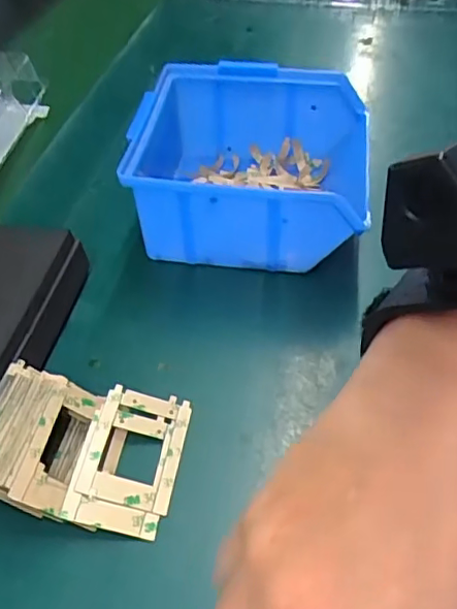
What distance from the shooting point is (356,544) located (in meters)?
0.154

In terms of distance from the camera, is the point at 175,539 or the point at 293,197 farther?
the point at 293,197

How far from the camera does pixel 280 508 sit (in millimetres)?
175

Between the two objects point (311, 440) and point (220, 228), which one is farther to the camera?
point (220, 228)

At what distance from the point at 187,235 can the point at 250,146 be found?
0.349 feet

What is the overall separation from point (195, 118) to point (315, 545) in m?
0.297

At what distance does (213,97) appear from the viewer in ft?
1.228

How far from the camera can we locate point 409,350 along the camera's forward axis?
17.7cm

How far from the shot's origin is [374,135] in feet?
1.379

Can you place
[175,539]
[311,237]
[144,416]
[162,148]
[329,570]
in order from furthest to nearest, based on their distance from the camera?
[162,148] → [311,237] → [144,416] → [175,539] → [329,570]

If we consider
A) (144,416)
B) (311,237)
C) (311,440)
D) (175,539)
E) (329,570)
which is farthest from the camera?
(311,237)

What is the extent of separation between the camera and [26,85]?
1.361 feet

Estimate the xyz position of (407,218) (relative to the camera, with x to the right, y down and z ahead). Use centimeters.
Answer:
(4.6, -2.2, 15.0)

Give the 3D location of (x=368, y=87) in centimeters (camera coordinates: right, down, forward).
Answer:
(11.5, -17.8, 47.5)

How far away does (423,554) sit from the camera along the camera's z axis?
15.0cm

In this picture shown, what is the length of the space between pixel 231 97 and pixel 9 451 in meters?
0.249

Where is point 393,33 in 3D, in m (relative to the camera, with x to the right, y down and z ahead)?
(0.156, -0.256, 0.548)

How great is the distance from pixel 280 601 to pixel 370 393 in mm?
62

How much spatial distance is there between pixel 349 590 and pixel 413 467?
3.6 cm

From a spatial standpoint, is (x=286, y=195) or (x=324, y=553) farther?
(x=286, y=195)

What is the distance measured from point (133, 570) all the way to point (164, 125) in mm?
263

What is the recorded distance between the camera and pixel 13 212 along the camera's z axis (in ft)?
1.211

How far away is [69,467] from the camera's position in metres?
0.261
